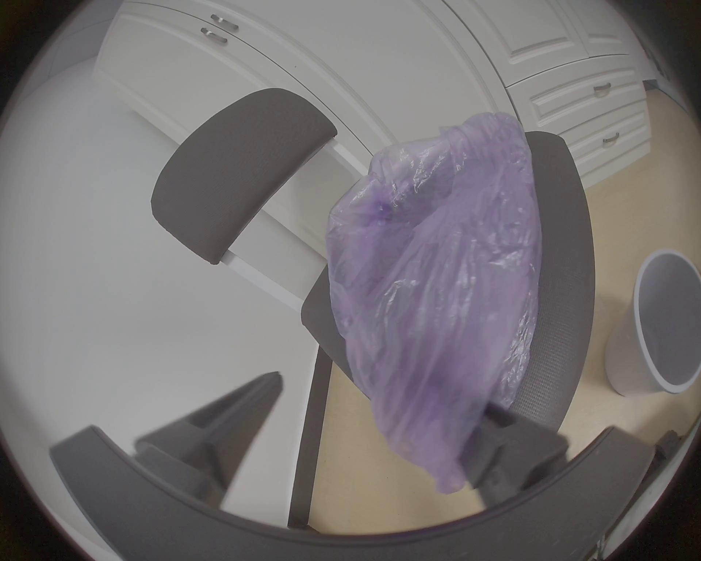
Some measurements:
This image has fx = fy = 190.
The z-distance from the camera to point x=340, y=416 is 645 mm.
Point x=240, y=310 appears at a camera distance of 644 mm.
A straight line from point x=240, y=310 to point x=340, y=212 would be 614 mm long.
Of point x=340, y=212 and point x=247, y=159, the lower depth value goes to point x=340, y=212.
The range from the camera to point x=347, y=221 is 217 mm.
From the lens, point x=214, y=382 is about 483 mm away.
